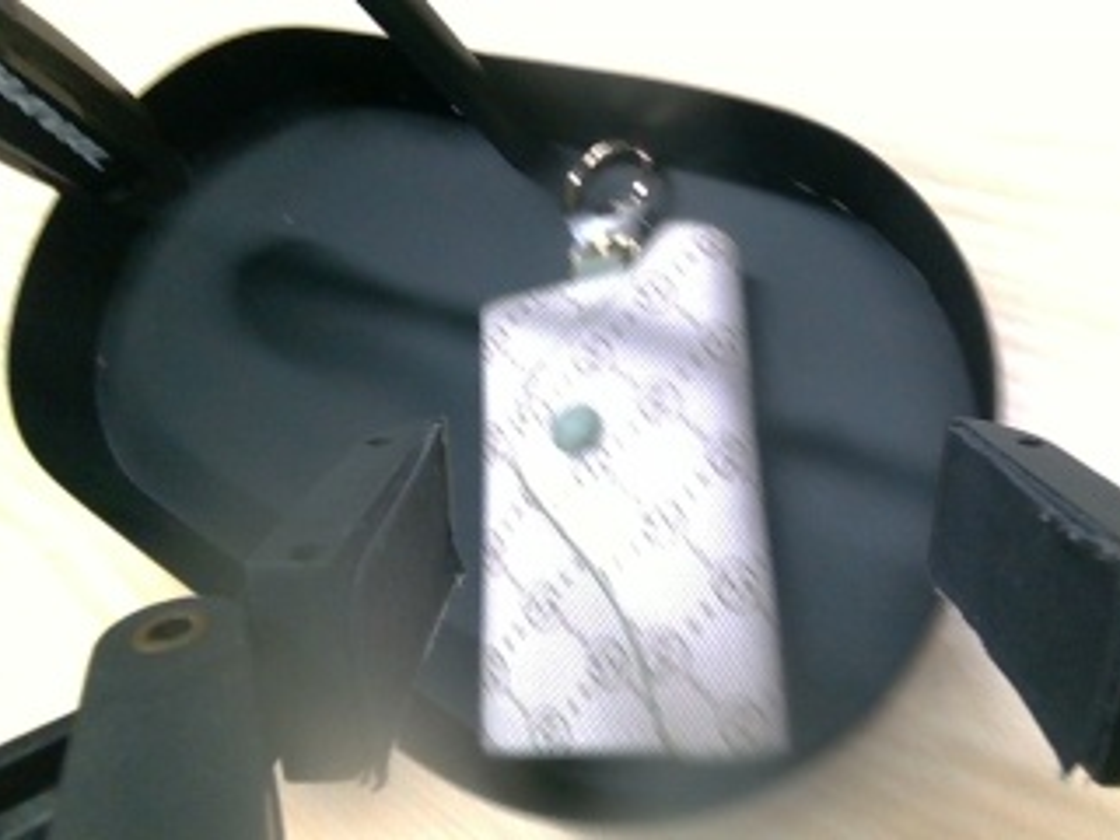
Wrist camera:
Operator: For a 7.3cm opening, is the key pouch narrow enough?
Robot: yes
